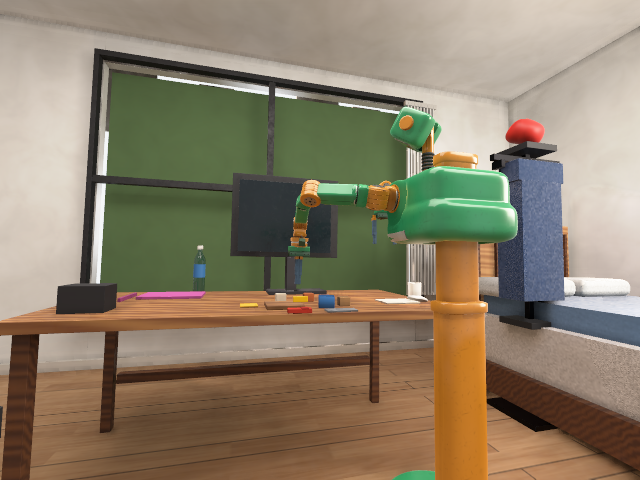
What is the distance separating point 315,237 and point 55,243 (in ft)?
7.625

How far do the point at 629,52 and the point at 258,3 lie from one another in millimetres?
3216

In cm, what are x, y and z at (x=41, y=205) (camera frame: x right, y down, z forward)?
(-235.6, -29.2, 263.0)

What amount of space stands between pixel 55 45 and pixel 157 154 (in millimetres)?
1188

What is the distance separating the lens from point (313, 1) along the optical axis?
2454 millimetres

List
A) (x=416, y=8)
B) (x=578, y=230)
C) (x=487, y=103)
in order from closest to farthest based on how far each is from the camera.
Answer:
(x=416, y=8) → (x=578, y=230) → (x=487, y=103)

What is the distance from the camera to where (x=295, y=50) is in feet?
9.958

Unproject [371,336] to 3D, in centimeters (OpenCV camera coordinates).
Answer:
(34.9, 65.4, 210.6)

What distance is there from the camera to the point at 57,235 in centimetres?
264.7

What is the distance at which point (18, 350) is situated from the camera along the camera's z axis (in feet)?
3.263

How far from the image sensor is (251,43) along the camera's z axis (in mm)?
2946

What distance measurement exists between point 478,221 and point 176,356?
2.802 metres

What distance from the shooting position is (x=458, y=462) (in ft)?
2.709

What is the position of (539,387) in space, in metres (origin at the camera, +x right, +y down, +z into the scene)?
(1.281, 0.861, 1.814)

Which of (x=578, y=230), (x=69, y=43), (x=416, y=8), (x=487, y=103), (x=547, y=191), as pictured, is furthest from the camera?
(x=487, y=103)

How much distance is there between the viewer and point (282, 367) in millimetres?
1932

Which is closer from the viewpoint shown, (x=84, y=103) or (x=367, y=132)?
(x=84, y=103)

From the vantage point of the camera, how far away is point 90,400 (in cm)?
204.2

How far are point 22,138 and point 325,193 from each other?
3074mm

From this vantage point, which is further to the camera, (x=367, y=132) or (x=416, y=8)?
(x=367, y=132)

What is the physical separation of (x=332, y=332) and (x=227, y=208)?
1657mm

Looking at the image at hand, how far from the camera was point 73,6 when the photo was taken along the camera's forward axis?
2541mm

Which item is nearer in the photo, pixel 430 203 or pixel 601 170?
pixel 430 203
